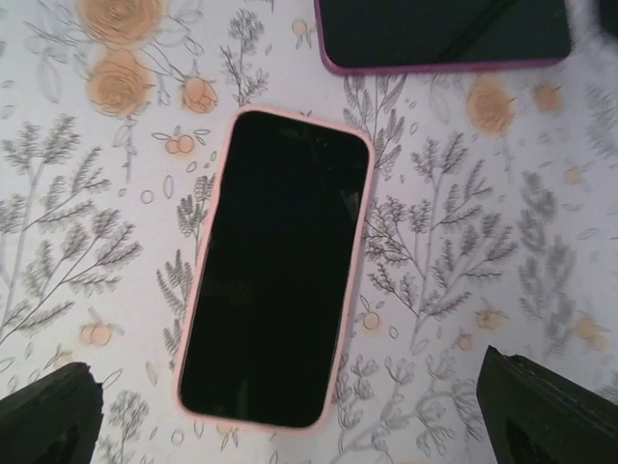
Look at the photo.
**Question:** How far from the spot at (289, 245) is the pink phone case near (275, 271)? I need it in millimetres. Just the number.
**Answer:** 15

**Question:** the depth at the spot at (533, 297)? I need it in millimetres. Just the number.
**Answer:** 239

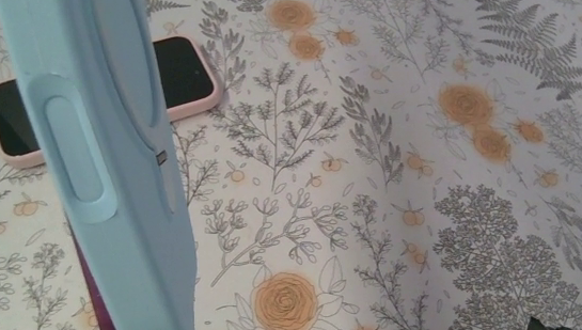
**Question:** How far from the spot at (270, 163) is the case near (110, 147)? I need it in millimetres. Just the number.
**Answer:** 245

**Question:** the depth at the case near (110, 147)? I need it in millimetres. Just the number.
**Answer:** 88

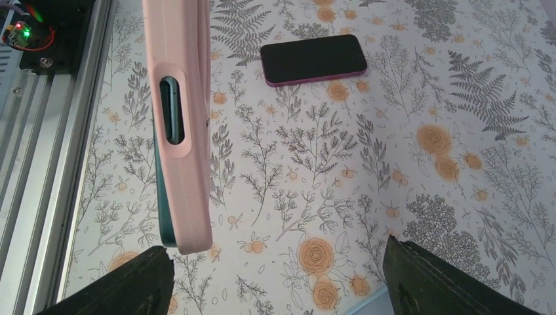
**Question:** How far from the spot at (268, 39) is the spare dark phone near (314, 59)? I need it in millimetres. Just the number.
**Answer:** 78

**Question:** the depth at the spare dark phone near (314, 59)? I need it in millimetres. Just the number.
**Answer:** 402

